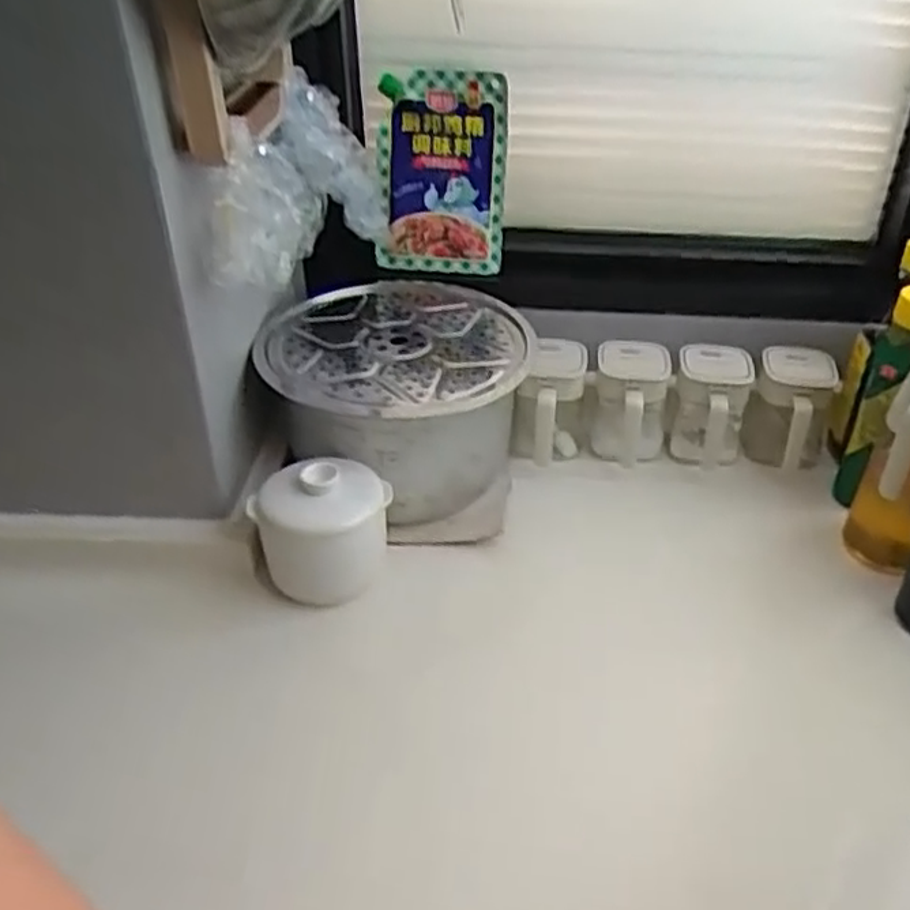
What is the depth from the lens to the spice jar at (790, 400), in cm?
91.0
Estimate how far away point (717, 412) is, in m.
0.876
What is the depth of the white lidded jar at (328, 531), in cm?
72.6
